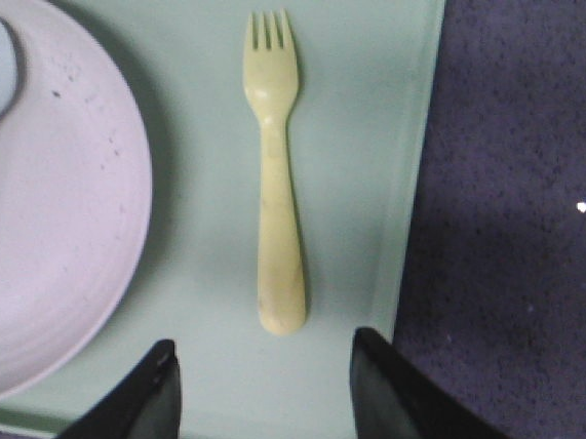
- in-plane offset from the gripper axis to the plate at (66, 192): 9.6 centimetres to the left, then 0.5 centimetres up
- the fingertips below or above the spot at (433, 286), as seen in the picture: Below
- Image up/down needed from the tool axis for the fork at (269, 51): Up
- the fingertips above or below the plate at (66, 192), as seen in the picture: Below
